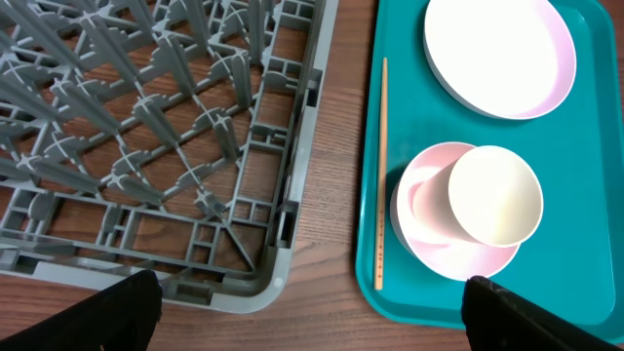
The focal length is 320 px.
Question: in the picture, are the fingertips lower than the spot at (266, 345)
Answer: no

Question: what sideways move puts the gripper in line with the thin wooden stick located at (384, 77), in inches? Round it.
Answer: right by 3 inches

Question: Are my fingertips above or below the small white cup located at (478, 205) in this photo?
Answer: below

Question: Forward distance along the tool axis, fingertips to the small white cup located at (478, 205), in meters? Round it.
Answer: ~0.13 meters

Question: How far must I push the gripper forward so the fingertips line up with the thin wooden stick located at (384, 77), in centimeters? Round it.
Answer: ~28 centimeters

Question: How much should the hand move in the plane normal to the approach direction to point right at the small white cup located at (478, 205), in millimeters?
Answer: right by 121 millimeters, then down by 48 millimeters

